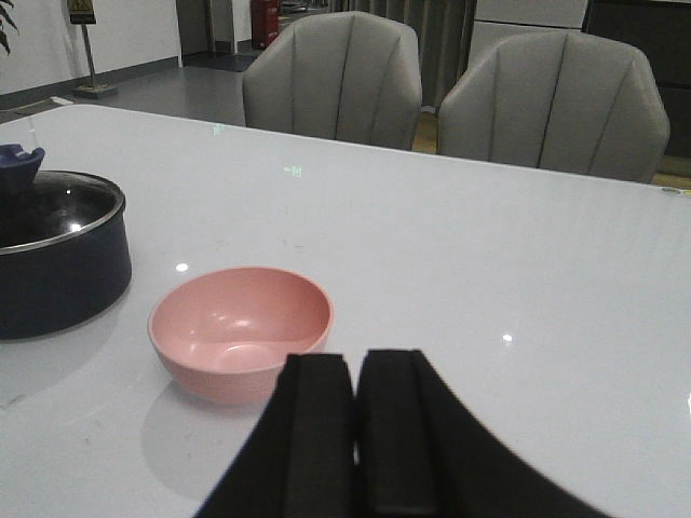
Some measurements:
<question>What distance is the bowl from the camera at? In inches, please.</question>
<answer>17.5 inches</answer>
